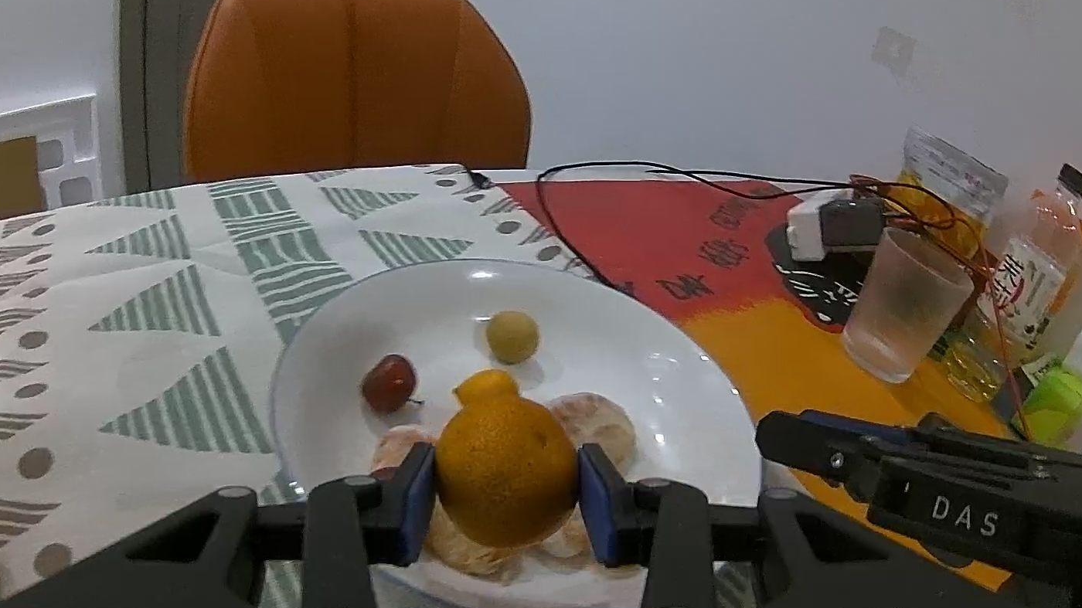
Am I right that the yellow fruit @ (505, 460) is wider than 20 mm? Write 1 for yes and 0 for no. 1
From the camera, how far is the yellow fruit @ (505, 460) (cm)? 13.3 cm.
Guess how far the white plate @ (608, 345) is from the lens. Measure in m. 0.307 m.
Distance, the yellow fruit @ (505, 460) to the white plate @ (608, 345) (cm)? 18.3 cm.
